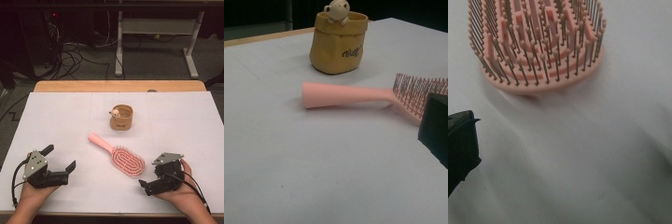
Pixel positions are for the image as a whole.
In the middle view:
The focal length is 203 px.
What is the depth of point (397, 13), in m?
0.878
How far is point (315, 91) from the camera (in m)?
0.217
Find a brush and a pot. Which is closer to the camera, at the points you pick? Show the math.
Brush: pixel (354, 94), depth ≈ 23.1 cm
Pot: pixel (339, 44), depth ≈ 28.3 cm
Comparison: 23.1 < 28.3
Closer to the camera: brush
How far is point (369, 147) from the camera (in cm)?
19.3
